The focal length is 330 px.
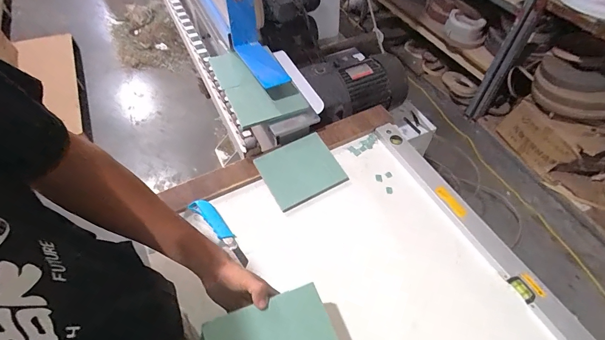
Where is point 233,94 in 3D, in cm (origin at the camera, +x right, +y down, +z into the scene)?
(-19.1, -20.9, 92.1)

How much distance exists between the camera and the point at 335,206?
0.808m

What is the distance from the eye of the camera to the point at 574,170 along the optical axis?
1.748 metres

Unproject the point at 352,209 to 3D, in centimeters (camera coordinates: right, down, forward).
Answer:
(12.1, 9.6, 80.1)

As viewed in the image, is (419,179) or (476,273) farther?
(419,179)

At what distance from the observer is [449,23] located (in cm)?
212.0

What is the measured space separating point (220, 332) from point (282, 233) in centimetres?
29.1

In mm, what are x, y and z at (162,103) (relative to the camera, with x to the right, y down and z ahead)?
(-944, -444, 2220)

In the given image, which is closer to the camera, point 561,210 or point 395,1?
point 561,210

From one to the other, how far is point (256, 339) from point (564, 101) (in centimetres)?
193.5

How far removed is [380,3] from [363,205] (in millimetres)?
2324

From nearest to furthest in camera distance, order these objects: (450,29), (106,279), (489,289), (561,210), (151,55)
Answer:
1. (106,279)
2. (489,289)
3. (561,210)
4. (450,29)
5. (151,55)

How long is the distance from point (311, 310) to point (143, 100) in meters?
2.174

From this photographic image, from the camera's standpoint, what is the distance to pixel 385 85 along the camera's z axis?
1116 mm

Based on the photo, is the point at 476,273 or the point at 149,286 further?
the point at 476,273

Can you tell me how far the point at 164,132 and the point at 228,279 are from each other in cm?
181.6

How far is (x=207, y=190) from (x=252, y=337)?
15.69 inches

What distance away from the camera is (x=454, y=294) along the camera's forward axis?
687 mm

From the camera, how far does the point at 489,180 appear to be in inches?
70.95

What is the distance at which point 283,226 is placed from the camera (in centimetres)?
77.7

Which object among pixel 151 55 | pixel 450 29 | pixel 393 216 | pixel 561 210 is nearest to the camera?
pixel 393 216

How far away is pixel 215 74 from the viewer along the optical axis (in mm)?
965

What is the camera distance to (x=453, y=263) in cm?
71.1
